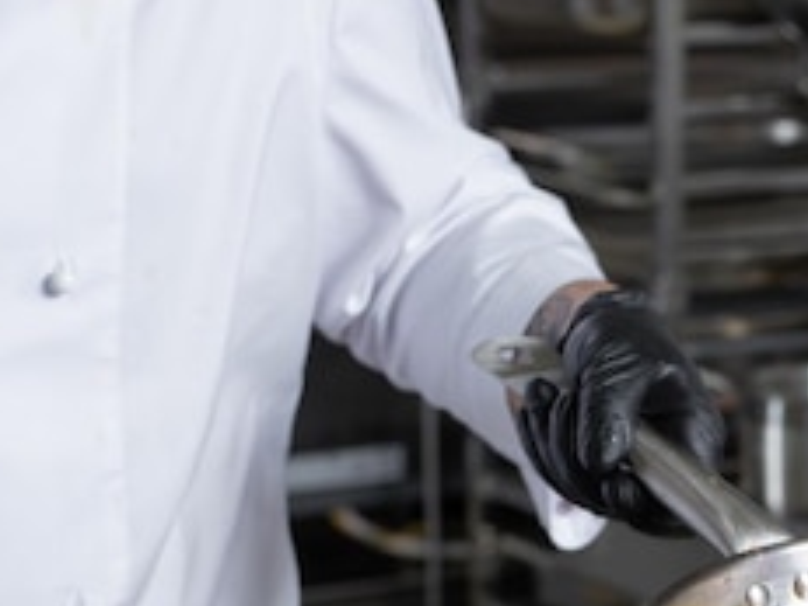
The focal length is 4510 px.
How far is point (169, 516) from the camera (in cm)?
230.4
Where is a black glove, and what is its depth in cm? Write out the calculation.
Location: (613, 408)
Endpoints: (610, 516), (624, 292)
Apparent size = sqrt((624 - 610)^2 + (516 - 292)^2) = 224 px
Physical size ≈ 10.8 cm
Depth = focal length * physical size / apparent size = 4510 * 10.8 / 224 = 217.4 cm
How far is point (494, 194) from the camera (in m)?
2.457
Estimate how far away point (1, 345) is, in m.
2.197
